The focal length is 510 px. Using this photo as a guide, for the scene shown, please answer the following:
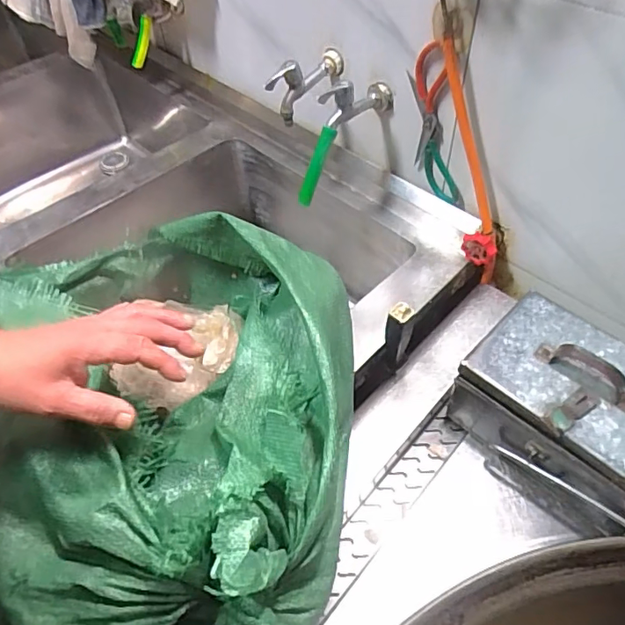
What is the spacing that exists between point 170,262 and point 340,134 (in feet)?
1.321

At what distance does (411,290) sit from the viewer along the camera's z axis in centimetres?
80.9

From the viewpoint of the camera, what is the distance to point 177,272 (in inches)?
28.28

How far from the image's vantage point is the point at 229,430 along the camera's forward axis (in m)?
0.521

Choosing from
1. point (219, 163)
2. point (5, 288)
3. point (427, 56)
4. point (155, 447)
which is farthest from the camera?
point (219, 163)

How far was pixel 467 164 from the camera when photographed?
30.03 inches

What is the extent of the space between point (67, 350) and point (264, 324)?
21.3 cm

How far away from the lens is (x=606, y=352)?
2.062 feet

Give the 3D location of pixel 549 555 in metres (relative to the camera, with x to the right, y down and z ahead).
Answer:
(0.259, 0.262, 0.564)

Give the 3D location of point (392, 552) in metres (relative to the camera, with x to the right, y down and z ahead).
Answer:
(0.099, 0.287, 0.641)

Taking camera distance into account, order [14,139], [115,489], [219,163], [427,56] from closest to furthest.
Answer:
[115,489] → [427,56] → [219,163] → [14,139]

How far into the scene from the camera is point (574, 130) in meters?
0.621

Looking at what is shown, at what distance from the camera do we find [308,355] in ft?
1.862

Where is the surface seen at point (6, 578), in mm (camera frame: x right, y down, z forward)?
(-252, 218, 465)

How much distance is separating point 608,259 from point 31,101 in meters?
1.475

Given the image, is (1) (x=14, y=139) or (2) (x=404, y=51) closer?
(2) (x=404, y=51)

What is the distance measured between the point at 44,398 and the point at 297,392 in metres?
0.235

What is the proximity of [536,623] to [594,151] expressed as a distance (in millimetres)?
554

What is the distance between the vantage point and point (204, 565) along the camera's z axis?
0.437 m

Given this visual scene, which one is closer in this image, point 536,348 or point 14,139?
point 536,348

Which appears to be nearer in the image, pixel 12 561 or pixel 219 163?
pixel 12 561

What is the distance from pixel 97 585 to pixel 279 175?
2.602ft

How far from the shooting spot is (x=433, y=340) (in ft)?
2.502
